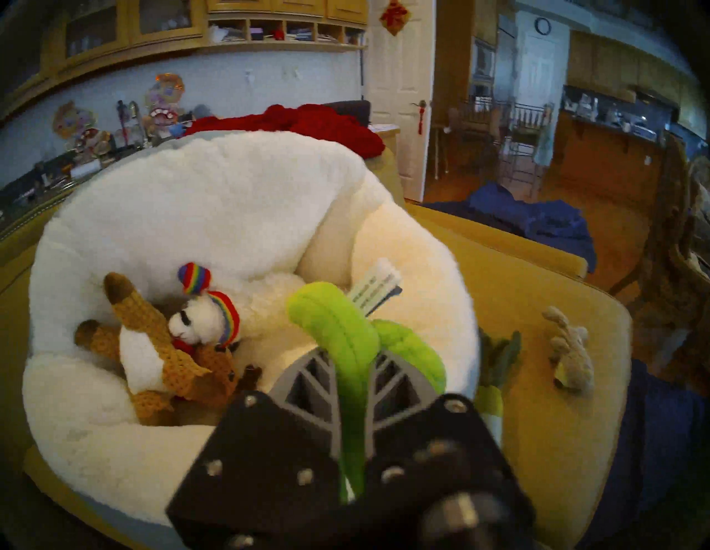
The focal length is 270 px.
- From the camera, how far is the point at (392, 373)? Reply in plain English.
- The distance from the camera to the point at (392, 373) is 0.10 m.
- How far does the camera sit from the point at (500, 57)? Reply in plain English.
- The picture puts the point at (500, 57) at a depth of 3.12 m.
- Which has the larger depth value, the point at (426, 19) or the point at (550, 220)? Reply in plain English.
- Comparing the point at (550, 220) and the point at (426, 19), the more distant object is the point at (550, 220).
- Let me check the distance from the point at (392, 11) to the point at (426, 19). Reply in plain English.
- The point at (392, 11) and the point at (426, 19) sit about 0.35 m from each other.
